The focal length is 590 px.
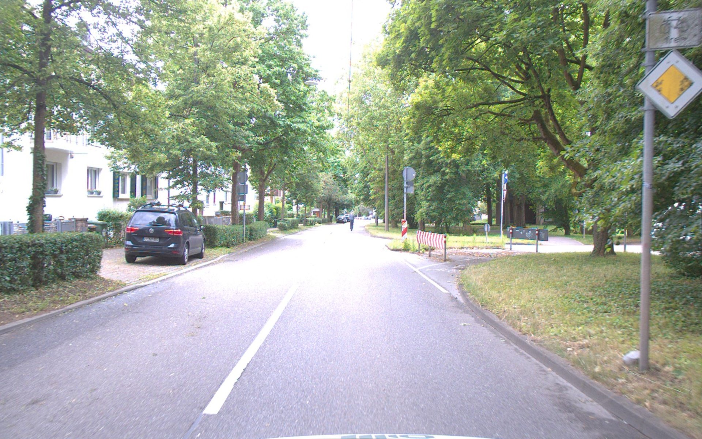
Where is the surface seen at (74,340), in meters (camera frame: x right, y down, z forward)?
(-3.47, 1.46, 7.26)

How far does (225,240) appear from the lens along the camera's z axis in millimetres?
24525

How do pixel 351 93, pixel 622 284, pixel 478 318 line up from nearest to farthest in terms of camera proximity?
pixel 478 318 → pixel 622 284 → pixel 351 93

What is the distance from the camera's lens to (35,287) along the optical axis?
9.90m

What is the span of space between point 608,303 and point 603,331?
7.65ft

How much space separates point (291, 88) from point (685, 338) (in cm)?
2310

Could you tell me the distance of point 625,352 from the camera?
18.9 feet

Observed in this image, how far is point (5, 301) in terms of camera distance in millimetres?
8900

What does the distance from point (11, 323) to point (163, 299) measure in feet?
10.3

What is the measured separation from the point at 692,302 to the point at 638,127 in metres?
2.56

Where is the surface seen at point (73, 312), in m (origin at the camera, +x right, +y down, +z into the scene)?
(-4.41, 1.44, 9.19)

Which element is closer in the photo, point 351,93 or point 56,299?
point 56,299

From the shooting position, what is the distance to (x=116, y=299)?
10.8 m

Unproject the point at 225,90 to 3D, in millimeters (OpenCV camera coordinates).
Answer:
(-4714, -4280, 21120)

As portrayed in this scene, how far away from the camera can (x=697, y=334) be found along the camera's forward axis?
6.38 m

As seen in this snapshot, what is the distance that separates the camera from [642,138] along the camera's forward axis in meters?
8.23

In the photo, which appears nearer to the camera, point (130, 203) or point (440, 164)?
point (130, 203)

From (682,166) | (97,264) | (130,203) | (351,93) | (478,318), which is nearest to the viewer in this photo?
(682,166)

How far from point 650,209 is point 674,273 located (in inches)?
211

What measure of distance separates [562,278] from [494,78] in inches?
327

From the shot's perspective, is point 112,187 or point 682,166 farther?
point 112,187

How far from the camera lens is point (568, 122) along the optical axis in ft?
80.1

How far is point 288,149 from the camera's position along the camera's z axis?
32.8 metres
